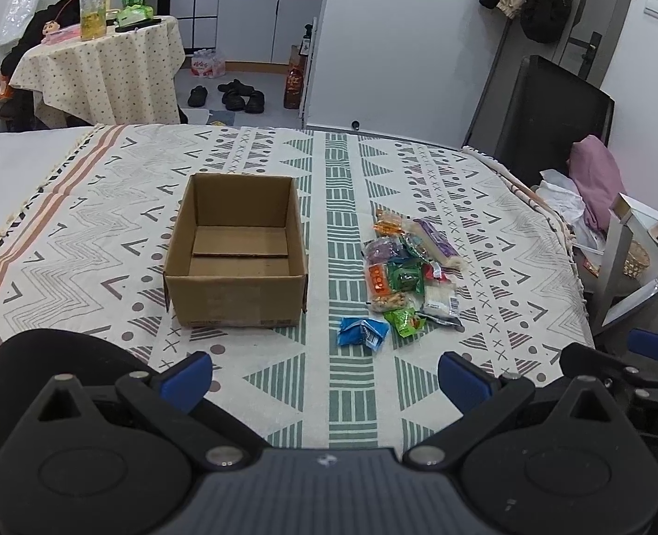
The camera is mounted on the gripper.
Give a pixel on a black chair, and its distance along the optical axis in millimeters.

x=549, y=110, 758 mm

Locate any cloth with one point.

x=492, y=222

